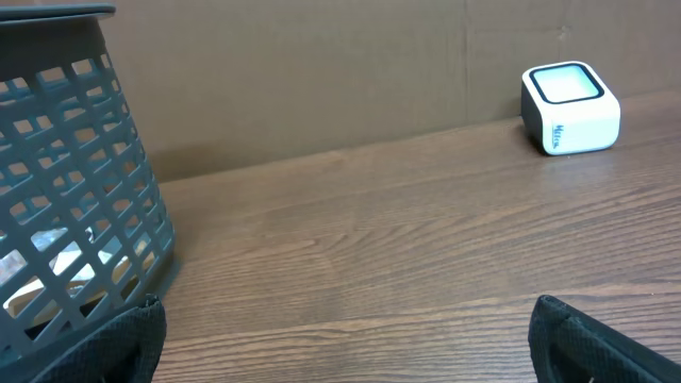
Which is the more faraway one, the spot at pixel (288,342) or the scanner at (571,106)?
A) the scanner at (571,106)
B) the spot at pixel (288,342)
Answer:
A) the scanner at (571,106)
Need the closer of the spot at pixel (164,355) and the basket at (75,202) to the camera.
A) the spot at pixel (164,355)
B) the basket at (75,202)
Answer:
A) the spot at pixel (164,355)
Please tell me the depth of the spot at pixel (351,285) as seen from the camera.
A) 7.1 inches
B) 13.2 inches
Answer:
B) 13.2 inches
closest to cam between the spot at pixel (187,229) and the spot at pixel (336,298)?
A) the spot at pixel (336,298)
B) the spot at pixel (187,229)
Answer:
A) the spot at pixel (336,298)
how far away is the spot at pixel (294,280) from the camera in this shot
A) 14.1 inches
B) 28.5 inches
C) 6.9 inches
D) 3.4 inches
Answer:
A) 14.1 inches
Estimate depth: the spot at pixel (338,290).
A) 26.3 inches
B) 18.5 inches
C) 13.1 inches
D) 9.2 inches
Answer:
C) 13.1 inches
